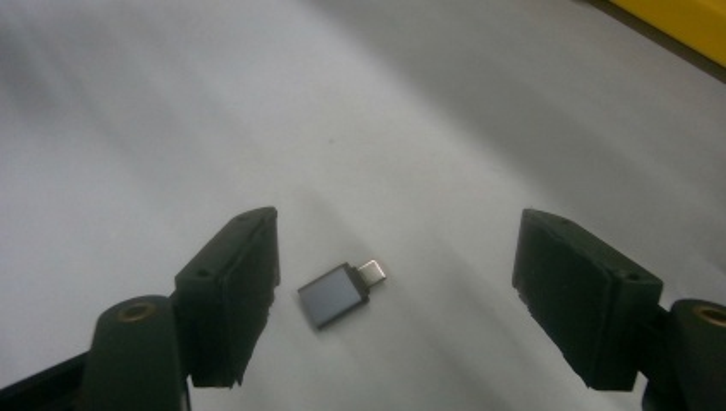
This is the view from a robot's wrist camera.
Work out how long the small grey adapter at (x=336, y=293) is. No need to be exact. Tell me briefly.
Lengthwise, the small grey adapter at (x=336, y=293) comes in at around 0.03 m.
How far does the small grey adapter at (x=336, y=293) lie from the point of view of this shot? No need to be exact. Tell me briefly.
In this image, the depth of the small grey adapter at (x=336, y=293) is roughly 0.12 m.
